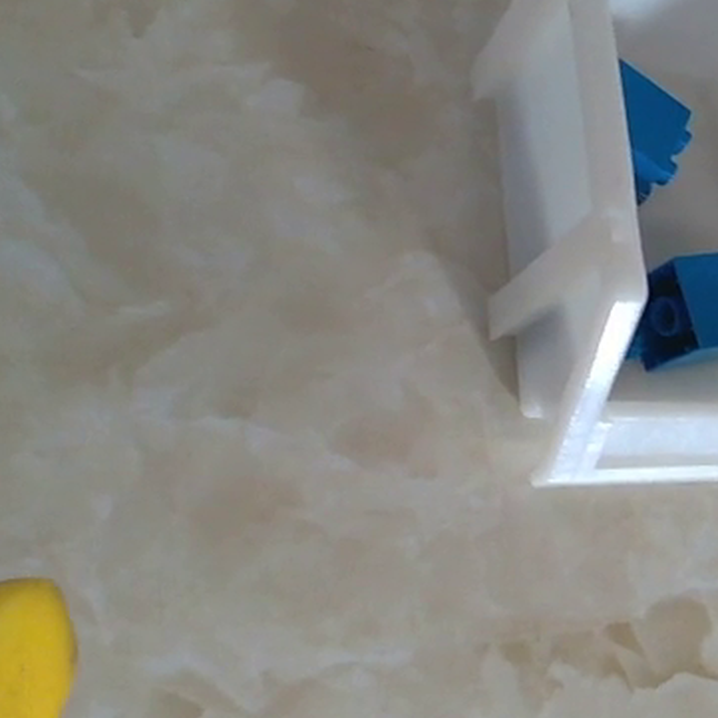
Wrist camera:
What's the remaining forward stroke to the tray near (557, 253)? approximately 0.137 meters
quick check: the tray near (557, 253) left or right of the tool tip right
